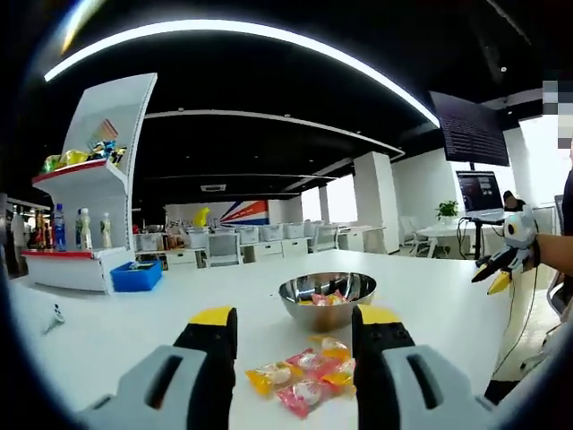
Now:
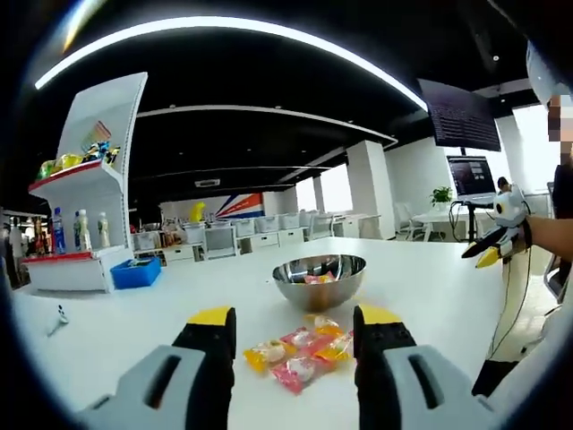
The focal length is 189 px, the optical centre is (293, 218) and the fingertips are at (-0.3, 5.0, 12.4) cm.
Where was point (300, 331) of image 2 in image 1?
[306, 353]
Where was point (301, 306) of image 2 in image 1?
[307, 326]
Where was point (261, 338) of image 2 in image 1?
[267, 358]
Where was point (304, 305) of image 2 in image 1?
[311, 325]
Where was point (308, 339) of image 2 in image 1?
[315, 362]
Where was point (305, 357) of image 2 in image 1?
[312, 382]
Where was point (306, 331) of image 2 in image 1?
[313, 353]
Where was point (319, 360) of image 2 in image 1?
[326, 384]
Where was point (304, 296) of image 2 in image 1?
[312, 316]
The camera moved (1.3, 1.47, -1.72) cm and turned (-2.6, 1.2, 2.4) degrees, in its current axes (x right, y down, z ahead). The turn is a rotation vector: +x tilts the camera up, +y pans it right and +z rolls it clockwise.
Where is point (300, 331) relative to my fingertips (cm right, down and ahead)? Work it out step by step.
Match in image 1: (306, 353)
Lens distortion: too large to triangulate
Depth: about 25.8 cm
Right of the camera: about 1.1 cm
Down from the camera: about 17.8 cm
Offset = (right, down, depth) - fingertips = (1.1, 17.8, 25.8) - (-0.3, 5.0, 12.4) = (1.4, 12.8, 13.4) cm
Between the fingers? no
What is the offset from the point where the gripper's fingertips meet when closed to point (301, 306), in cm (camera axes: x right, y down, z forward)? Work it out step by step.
Match in image 1: (307, 326)
Lens distortion: too large to triangulate
Depth: about 33.3 cm
Right of the camera: about 1.5 cm
Down from the camera: about 16.9 cm
Offset = (right, down, depth) - fingertips = (1.5, 16.9, 33.3) - (-0.3, 5.0, 12.4) = (1.8, 11.9, 20.9) cm
Between the fingers? no
